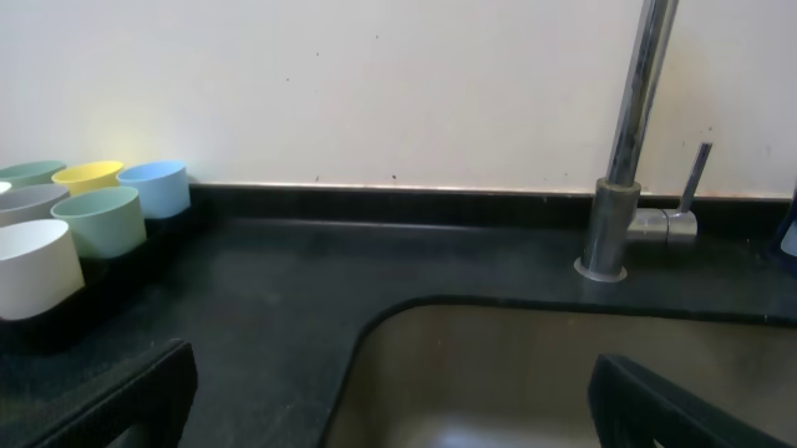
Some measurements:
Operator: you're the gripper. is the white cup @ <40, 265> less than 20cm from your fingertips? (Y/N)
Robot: N
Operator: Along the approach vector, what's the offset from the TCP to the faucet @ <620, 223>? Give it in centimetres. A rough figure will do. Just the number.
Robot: 26
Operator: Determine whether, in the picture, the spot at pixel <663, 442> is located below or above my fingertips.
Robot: below
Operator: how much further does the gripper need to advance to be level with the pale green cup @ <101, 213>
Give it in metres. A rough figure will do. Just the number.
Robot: 0.27
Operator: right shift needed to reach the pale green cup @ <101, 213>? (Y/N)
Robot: N
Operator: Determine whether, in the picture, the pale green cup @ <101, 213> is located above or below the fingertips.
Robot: above
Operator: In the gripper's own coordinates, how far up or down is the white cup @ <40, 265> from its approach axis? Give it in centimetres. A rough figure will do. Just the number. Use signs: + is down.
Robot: 11
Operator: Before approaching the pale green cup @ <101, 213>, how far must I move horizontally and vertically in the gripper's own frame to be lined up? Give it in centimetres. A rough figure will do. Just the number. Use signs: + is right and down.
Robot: [-29, 10]
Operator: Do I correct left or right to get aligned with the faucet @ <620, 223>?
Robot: right
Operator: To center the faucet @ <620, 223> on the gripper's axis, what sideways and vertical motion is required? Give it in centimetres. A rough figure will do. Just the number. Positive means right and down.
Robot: [20, 10]
